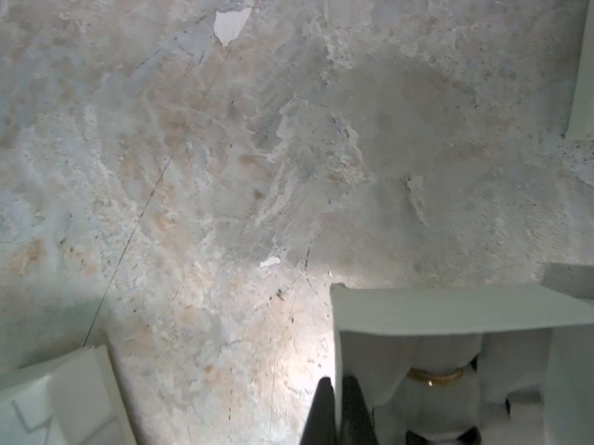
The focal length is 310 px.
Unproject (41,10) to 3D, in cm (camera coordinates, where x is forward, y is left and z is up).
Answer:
(17.9, 13.3, 10.4)

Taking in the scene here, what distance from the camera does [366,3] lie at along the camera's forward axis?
0.466 ft

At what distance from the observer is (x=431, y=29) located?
13.7cm

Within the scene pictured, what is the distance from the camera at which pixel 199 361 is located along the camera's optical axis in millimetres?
177

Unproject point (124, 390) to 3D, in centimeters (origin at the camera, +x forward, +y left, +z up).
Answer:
(18.9, 9.6, -8.9)

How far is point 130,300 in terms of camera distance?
18.3 cm

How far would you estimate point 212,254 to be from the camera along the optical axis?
17.0cm

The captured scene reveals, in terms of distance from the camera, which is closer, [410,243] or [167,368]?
[410,243]

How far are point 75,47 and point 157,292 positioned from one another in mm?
128

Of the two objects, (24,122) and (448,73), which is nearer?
(448,73)

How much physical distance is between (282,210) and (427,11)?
0.112 meters

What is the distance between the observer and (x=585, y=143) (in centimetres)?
12.6

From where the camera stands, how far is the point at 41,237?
19.2 cm

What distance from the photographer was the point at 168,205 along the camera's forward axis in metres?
0.173

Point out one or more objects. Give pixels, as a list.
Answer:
- open white box (457, 310)

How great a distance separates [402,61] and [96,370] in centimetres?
21.1

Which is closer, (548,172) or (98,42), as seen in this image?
(548,172)
